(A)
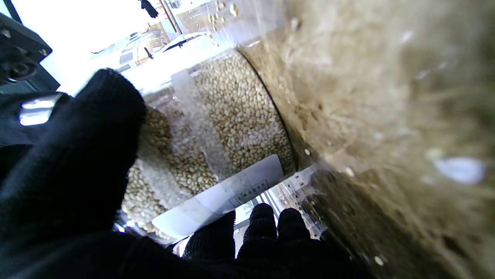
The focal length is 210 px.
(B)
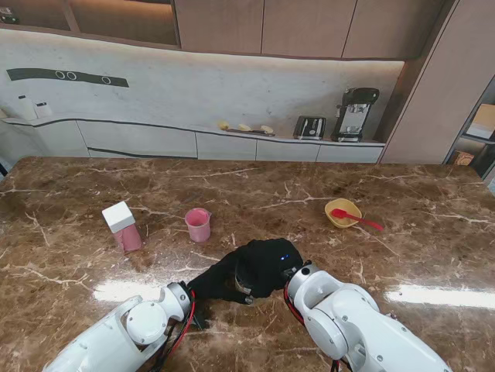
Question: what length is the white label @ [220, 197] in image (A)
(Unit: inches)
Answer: 2.3

